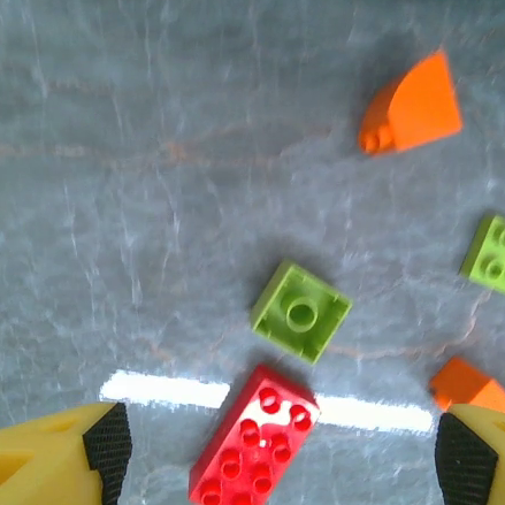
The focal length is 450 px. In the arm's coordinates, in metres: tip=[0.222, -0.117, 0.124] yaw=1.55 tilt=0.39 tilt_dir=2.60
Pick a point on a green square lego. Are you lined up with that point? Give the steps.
Green square lego: at (299, 312)
Spot straight below the gripper: (234, 306)
Offset right in the image ≈ 0.026 m
Offset up in the image ≈ 0.000 m
Image right, in the arm's axes = (cos(yaw), sin(yaw)) = (cos(1.55), sin(1.55)) = (0.021, 1.000)
Image up, in the arm's axes = (-sin(yaw), cos(yaw)) = (-1.000, 0.021)
Move = offset right × image right + offset up × image up = 0.026 × (0.021, 1.000) + 0.000 × (-1.000, 0.021) = (0.001, 0.026) m
Target = tip + move = (0.222, -0.117) + (0.001, 0.026) = (0.223, -0.091) m
Distance to move = √(0.001² + 0.026²) = 0.026 m
Lined up (within 0.02 m)? 0.026 ≥ 0.02, so no
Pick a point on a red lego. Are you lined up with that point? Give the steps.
Red lego: at (254, 445)
Spot straight below the gripper: (234, 306)
Offset right in the image ≈ 0.005 m
Offset up in the image ≈ -0.057 m
Image right, in the arm's axes = (cos(yaw), sin(yaw)) = (cos(1.55), sin(1.55)) = (0.021, 1.000)
Image up, in the arm's axes = (-sin(yaw), cos(yaw)) = (-1.000, 0.021)
Move = offset right × image right + offset up × image up = 0.005 × (0.021, 1.000) + (-0.057) × (-1.000, 0.021) = (0.057, 0.004) m
Target = tip + move = (0.222, -0.117) + (0.057, 0.004) = (0.279, -0.113) m
Distance to move = √(0.057² + 0.004²) = 0.057 m
Lined up (within 0.02 m)? 0.057 ≥ 0.02, so no
